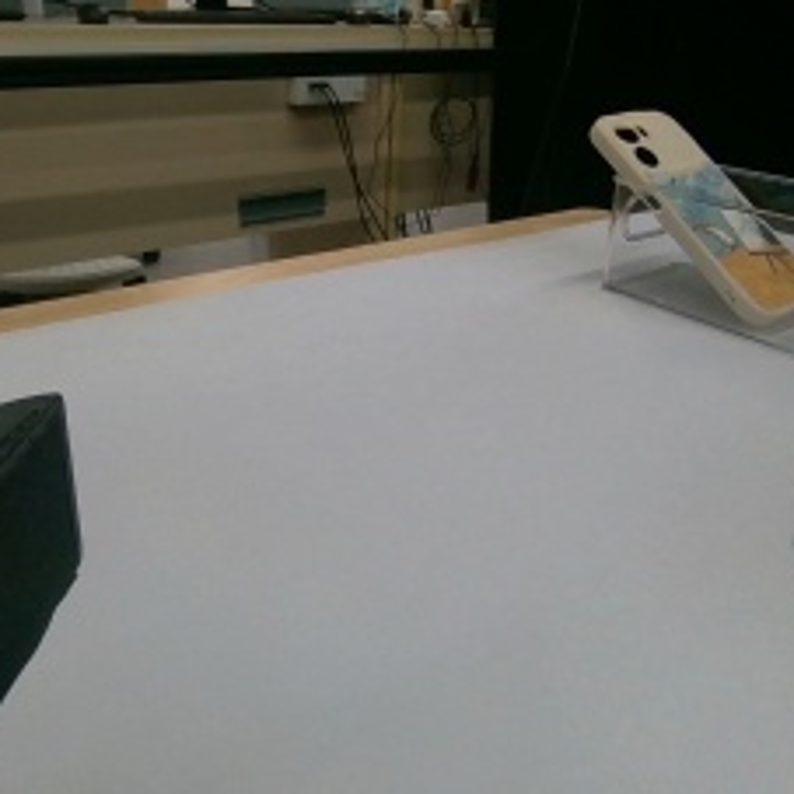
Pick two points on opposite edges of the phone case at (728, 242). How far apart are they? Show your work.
Physical size ≈ 16.8 cm
Edge pixels: (617, 114), (789, 312)
Apparent size = √((789 − 617)² + (312 − 114)²) = 262 px
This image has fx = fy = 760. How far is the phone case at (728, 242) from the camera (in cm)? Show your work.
Depth = focal length × physical size ÷ apparent size = 760 × 16.8 ÷ 262 = 48.7 cm
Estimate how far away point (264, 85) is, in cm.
153.4
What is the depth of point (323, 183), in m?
1.712
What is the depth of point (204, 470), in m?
0.302
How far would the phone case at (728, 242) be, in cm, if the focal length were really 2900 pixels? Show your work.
Depth = focal length × physical size ÷ apparent size = 2900 × 16.8 ÷ 262 = 186.0 cm
